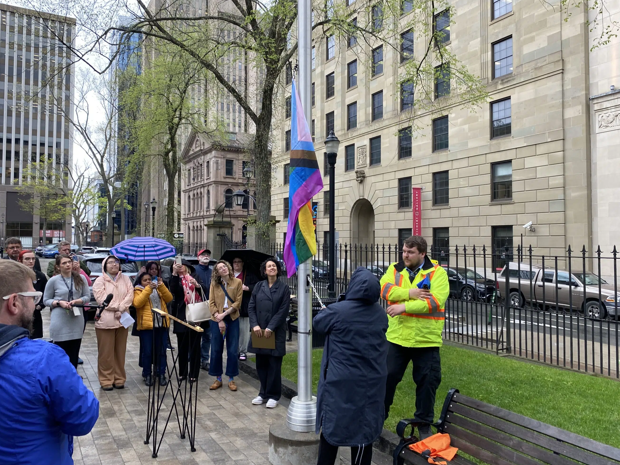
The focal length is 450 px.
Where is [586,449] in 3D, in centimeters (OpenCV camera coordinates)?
(181, 142, 297)

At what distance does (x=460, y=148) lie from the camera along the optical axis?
2621 cm

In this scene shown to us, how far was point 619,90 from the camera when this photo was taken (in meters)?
19.5

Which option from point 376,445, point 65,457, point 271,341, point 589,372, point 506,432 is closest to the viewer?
point 65,457

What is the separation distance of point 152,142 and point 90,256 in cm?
1855

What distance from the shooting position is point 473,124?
25.5 metres

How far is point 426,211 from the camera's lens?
92.8 feet

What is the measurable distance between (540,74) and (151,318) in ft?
73.1

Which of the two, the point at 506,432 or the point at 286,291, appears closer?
the point at 506,432

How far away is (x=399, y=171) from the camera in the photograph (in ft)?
99.5

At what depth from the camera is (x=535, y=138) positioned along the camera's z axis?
22.5 m

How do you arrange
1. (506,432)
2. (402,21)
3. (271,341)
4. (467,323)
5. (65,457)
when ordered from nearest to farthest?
(65,457)
(506,432)
(271,341)
(467,323)
(402,21)

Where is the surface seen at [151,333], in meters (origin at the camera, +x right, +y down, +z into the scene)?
(-2.65, 1.69, 7.53)

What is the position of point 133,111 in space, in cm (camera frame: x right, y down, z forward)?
(-996, -685, 2545)

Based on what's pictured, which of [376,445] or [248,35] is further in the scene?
[248,35]

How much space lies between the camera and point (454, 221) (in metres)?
26.4

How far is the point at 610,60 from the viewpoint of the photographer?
19901 mm

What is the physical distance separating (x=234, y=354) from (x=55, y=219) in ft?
188

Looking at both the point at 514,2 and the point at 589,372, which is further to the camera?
the point at 514,2

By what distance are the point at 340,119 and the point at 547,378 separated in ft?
98.7

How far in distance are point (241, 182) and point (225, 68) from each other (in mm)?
39725

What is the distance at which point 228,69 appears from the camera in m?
23.5

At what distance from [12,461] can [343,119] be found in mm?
34654
